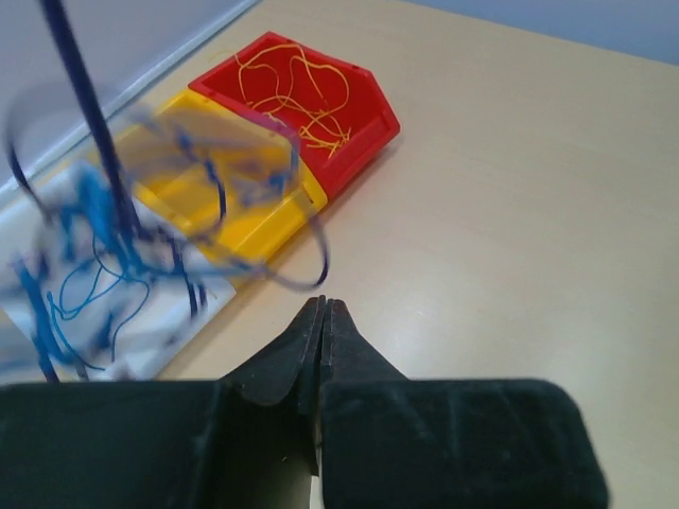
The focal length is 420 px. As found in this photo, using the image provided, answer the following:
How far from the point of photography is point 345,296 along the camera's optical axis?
0.365m

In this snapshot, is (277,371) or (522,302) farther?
(522,302)

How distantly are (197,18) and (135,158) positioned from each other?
0.330 m

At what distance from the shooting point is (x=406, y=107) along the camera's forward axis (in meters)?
0.495

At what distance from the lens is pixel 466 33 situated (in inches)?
22.47

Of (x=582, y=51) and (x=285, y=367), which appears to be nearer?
(x=285, y=367)

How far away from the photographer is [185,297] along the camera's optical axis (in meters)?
0.320

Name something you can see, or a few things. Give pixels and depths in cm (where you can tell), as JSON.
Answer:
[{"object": "yellow bin", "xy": [256, 240], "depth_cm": 34.9}, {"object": "white tray", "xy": [197, 314], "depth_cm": 32.4}, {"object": "red bin", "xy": [362, 111], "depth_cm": 43.9}, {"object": "blurred blue cable", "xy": [325, 255]}]

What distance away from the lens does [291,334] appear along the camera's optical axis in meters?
0.106

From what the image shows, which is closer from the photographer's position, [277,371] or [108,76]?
[277,371]

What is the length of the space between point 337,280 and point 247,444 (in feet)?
1.077

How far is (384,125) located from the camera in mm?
426

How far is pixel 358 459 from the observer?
0.030 metres

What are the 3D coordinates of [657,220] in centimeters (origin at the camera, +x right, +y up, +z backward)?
(29.8, 3.8, -38.9)

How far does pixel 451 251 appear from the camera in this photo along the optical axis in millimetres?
383

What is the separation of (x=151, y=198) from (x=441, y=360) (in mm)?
265

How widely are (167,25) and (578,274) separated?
23.28 inches

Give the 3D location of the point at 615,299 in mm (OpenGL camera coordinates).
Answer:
(232, -33, -349)
